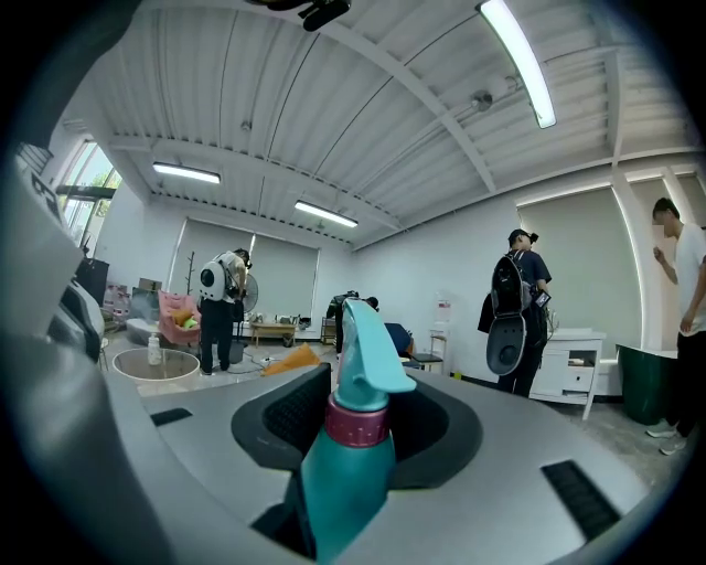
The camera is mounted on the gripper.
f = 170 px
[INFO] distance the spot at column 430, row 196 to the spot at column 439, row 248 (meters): 0.9
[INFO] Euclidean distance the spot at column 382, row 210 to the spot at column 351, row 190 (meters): 0.8
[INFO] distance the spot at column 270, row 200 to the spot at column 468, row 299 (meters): 4.0
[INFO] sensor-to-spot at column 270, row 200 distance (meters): 3.0
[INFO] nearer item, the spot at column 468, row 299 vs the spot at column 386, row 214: spot at column 468, row 299
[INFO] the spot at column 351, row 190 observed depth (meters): 2.6
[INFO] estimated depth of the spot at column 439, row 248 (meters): 2.8
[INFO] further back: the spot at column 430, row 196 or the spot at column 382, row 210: spot at column 382, row 210
